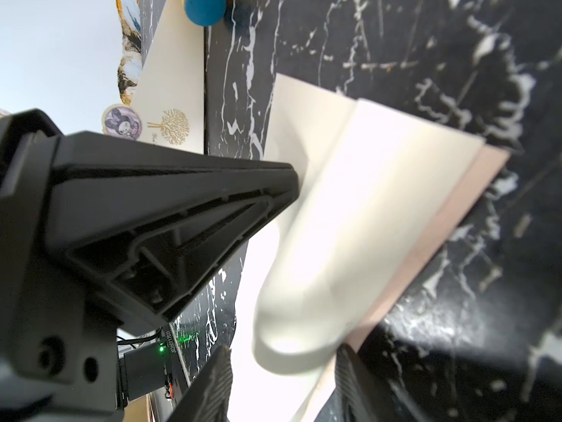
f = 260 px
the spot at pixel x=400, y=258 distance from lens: 3 in.
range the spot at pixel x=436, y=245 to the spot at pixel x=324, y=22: 3 in.
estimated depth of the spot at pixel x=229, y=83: 6 in.
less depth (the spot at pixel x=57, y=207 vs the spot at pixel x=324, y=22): The spot at pixel x=57, y=207.
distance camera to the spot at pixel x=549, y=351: 2 in.
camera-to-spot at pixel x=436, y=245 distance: 3 in.
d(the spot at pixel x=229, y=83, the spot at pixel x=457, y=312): 6 in.
